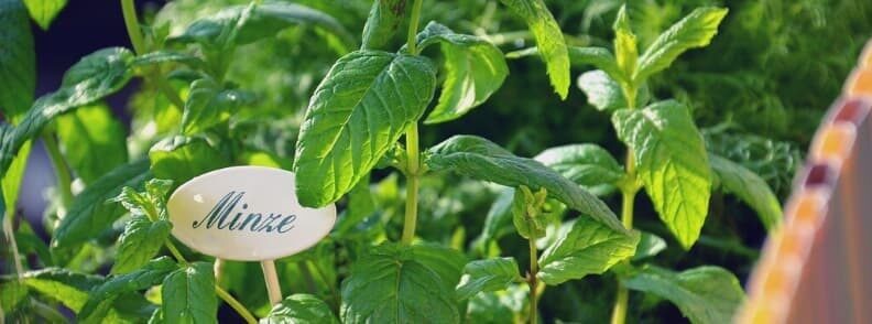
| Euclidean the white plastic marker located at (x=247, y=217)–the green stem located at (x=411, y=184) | 2.7in |
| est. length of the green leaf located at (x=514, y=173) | 3.0in |
